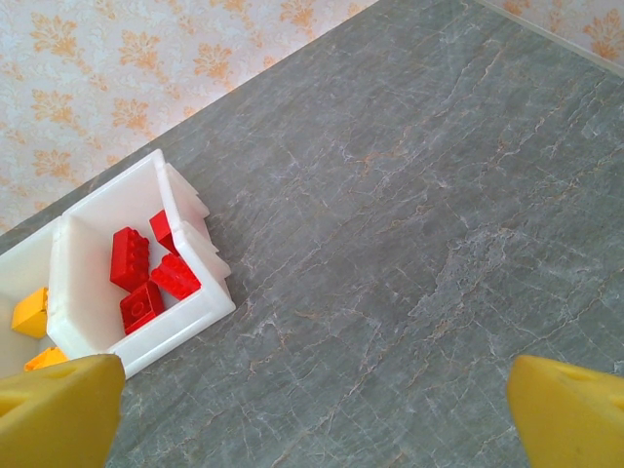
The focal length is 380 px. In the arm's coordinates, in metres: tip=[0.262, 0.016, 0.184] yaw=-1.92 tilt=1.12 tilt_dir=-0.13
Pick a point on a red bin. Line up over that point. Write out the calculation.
Red bin: at (185, 322)
Where the gripper would land: (438, 447)
Gap right in the picture ~ -0.180 m
Gap up in the picture ~ 0.095 m
Picture right, in the arm's axes = (cos(yaw), sin(yaw)) = (cos(-1.92), sin(-1.92)) = (-0.342, -0.940)
Picture up, in the arm's axes = (-sin(yaw), cos(yaw)) = (0.940, -0.342)
Move = gap right * picture right + gap up * picture up = -0.180 * (-0.342, -0.940) + 0.095 * (0.940, -0.342) = (0.151, 0.137) m
Target = tip + move = (0.262, 0.016) + (0.151, 0.137) = (0.413, 0.153) m
Length of the move = sqrt(0.151**2 + 0.137**2) = 0.204 m
Lined up already (within 0.02 m)? 0.204 >= 0.02, so no
